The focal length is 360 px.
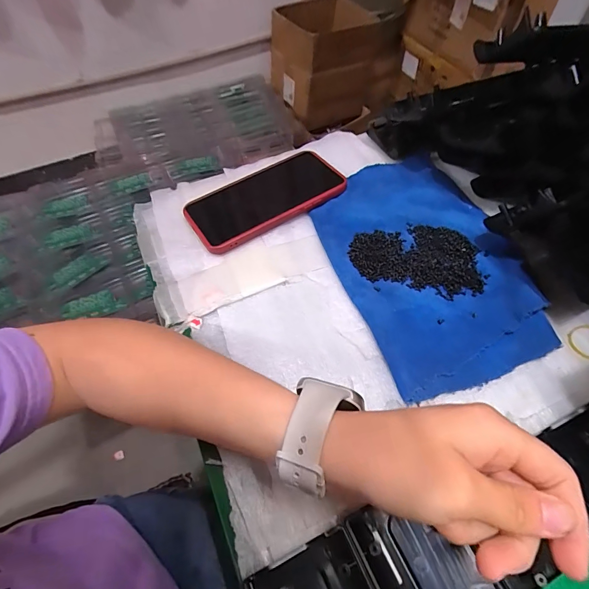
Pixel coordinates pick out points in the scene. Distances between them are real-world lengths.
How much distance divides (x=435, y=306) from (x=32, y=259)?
2.494ft

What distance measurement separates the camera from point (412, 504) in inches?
6.07

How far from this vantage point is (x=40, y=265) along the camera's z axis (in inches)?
27.57

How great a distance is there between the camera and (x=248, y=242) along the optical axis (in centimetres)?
35.5

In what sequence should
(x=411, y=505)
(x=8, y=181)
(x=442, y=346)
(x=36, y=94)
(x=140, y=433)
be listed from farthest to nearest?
(x=8, y=181) > (x=36, y=94) > (x=140, y=433) > (x=442, y=346) > (x=411, y=505)

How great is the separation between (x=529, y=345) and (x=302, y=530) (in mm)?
219

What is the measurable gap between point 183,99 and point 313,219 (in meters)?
1.334

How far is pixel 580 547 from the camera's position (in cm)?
15.9

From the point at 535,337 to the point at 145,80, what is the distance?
1469 mm

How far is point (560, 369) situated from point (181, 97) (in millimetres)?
1547

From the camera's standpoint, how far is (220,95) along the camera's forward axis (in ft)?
4.754

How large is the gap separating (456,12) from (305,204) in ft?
4.221

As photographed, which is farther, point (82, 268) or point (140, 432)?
point (140, 432)

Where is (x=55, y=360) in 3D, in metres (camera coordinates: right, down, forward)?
(-0.170, 0.047, 0.255)

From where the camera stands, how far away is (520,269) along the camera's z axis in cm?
31.8

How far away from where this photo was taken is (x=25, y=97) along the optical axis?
46.78 inches

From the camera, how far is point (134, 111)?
53.62 inches

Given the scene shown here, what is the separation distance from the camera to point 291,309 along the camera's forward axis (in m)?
0.318

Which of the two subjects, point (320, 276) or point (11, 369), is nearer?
point (11, 369)

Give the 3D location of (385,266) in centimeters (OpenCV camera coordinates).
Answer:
(8.3, -2.6, 32.9)

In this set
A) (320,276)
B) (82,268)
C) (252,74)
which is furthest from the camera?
(252,74)

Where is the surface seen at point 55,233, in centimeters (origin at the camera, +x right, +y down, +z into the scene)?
(-49.4, -12.7, 74.2)

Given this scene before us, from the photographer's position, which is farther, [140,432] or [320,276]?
[140,432]
